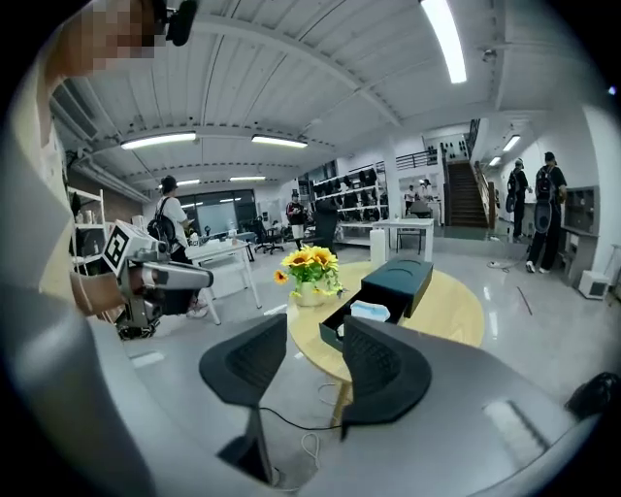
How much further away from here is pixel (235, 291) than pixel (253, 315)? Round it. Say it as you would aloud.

Fifty-seven centimetres

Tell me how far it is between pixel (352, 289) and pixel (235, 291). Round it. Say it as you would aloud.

Two hundred eighteen centimetres

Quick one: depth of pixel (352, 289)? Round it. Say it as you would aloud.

Forty-eight centimetres

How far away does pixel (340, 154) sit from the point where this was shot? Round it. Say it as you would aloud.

Three hundred seventy-four centimetres

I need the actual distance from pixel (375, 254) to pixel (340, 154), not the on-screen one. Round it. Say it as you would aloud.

Four hundred thirteen centimetres

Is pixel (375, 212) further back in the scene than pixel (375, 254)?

Yes

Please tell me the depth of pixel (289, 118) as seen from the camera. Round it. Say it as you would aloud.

Two hundred twenty-six centimetres

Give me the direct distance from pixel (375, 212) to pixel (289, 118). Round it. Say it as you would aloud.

Two hundred fifty-three centimetres

